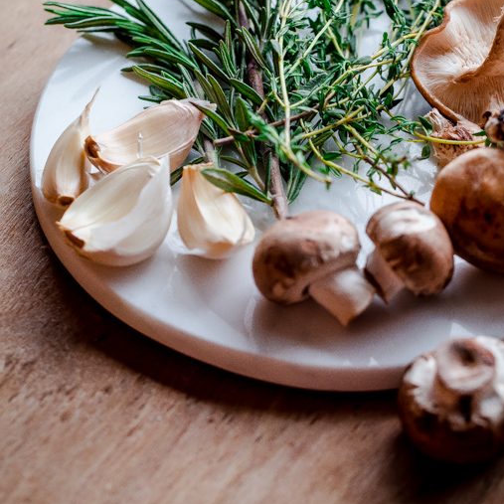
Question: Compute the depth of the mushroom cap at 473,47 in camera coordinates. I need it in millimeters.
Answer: 346

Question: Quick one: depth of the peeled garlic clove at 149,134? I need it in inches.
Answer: 12.6

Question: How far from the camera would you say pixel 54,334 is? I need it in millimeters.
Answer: 308

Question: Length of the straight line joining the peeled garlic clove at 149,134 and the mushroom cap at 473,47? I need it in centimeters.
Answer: 9.8

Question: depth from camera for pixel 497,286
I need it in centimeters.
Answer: 30.4

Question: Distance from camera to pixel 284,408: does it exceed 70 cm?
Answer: no

